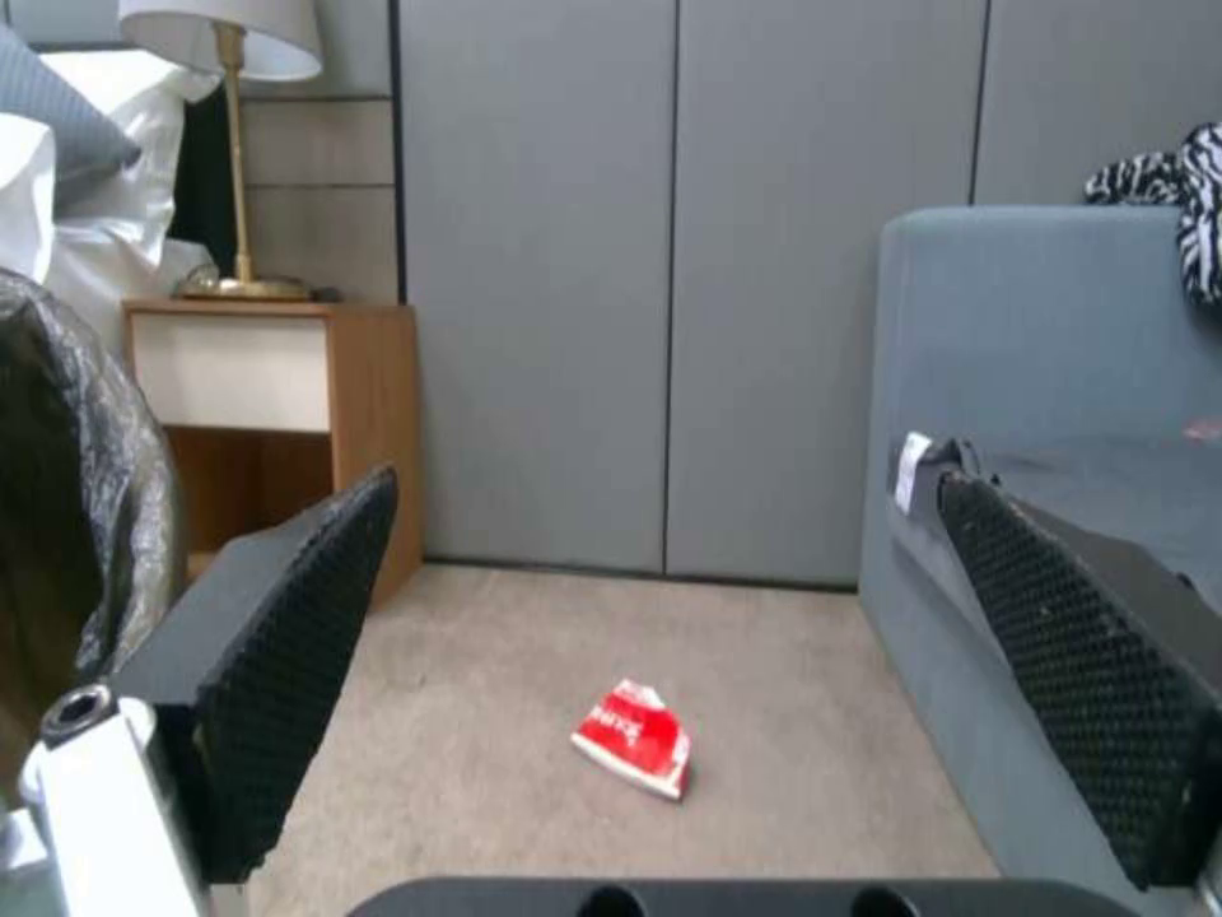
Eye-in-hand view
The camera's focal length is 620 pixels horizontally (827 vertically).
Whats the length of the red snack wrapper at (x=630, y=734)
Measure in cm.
14.7
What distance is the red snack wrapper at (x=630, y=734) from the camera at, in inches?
31.5
